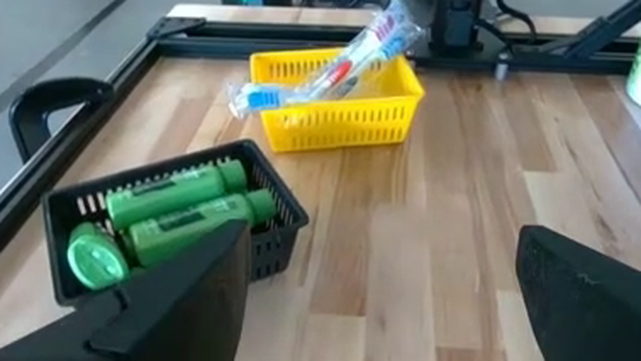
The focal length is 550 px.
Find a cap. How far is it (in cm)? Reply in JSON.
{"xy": [95, 260], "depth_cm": 31.4}
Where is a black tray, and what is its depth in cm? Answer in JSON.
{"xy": [73, 205], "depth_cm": 38.5}
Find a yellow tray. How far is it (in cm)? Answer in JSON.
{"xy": [326, 124], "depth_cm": 49.5}
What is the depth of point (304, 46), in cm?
69.1
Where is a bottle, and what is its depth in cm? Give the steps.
Position in the image: (163, 197)
Edges: (109, 214), (243, 170)
Span in pixels = √((243 − 109)² + (214 − 170)²) = 141 px
Physical span ≈ 9.7 cm
Distance = focal length × physical span / span in pixels = 550 × 9.7 / 141 = 37.8 cm
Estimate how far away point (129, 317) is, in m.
0.067
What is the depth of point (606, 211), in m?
0.449
